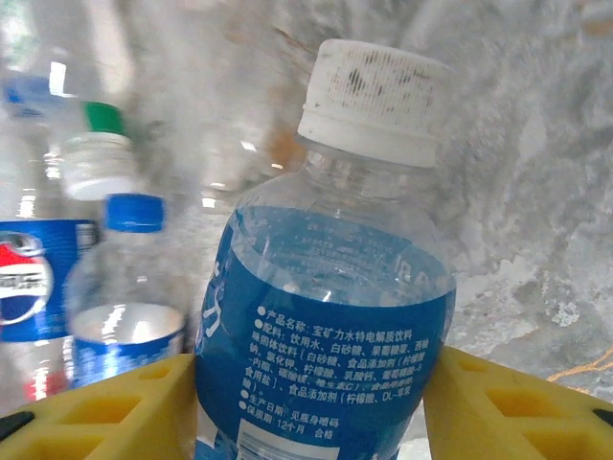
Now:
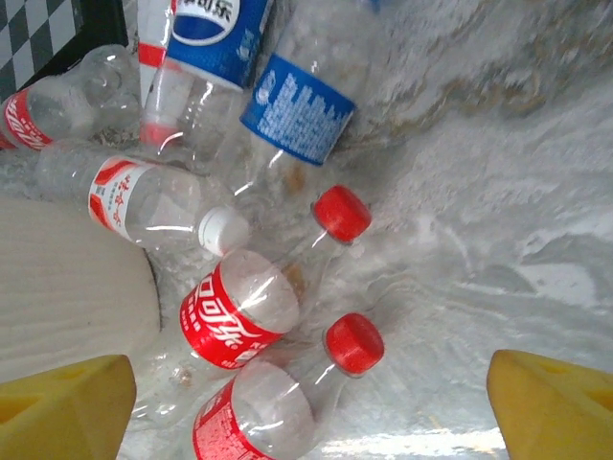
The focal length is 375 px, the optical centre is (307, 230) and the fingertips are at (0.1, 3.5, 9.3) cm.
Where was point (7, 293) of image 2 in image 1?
out of view
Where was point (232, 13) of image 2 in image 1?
[46, 279]
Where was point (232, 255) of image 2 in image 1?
out of view
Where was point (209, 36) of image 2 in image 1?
[29, 308]
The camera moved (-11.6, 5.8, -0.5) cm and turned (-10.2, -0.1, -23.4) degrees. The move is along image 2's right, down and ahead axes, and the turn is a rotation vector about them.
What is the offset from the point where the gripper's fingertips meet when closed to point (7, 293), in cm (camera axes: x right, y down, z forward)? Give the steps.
Match in image 1: out of view, so can't triangulate
Estimated depth ≈ 23.6 cm
Right of the camera ≈ -19.2 cm
Down from the camera ≈ 4.0 cm
Offset = (right, down, depth) - fingertips = (-19.2, 4.0, 23.6) - (0.1, 3.5, 9.3) = (-19.3, 0.5, 14.3) cm
Between the fingers? no
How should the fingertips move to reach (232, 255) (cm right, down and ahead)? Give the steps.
Match in image 1: out of view, so can't triangulate
Estimated depth ≈ 23.1 cm
Right of the camera = (x - centre x) * depth / focal length = (232 - 307) * 23.1 / 375 = -4.6 cm
Down from the camera = (y - centre y) * depth / focal length = (255 - 230) * 23.1 / 375 = 1.5 cm
Offset = (right, down, depth) - fingertips = (-4.6, 1.5, 23.1) - (0.1, 3.5, 9.3) = (-4.7, -2.0, 13.8) cm
Between the fingers? no
